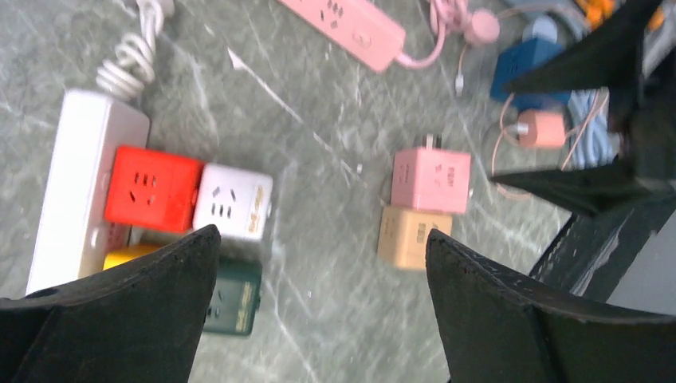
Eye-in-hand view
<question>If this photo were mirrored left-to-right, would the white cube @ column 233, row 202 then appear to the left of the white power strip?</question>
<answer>Yes.</answer>
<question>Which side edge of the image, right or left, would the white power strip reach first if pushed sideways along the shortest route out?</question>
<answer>Left.</answer>
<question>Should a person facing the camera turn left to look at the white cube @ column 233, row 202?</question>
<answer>No.</answer>
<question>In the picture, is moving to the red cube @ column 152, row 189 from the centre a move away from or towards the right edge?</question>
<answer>Away from.</answer>
